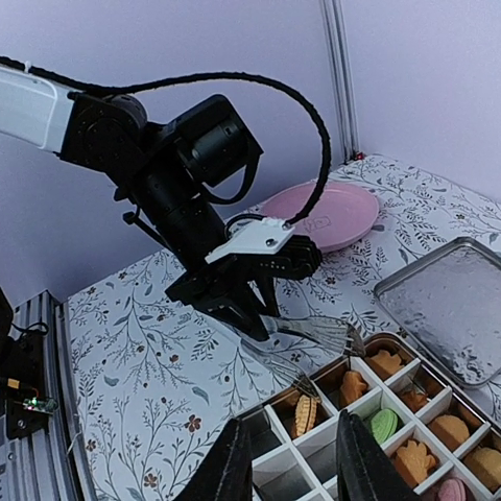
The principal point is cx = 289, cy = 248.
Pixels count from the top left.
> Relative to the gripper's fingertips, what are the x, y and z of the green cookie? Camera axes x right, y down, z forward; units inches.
[3.1, 3.5, 6.7]
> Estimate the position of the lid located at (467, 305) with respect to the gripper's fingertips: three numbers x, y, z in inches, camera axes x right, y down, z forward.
[8.3, 0.6, 11.3]
